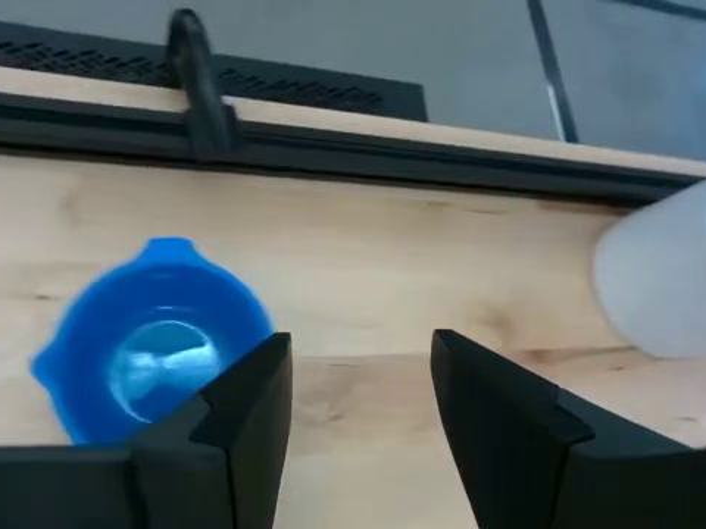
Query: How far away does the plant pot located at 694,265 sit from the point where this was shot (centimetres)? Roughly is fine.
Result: 25
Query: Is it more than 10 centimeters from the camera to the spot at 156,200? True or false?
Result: True.
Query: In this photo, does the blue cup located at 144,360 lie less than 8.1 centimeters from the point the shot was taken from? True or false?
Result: False.
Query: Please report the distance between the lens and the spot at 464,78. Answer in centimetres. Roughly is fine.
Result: 121
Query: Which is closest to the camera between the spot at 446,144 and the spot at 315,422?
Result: spot at 315,422
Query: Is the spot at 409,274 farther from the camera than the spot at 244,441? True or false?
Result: True.
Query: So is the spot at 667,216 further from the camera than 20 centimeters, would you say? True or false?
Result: True.
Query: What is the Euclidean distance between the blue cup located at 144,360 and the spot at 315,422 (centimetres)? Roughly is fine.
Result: 9
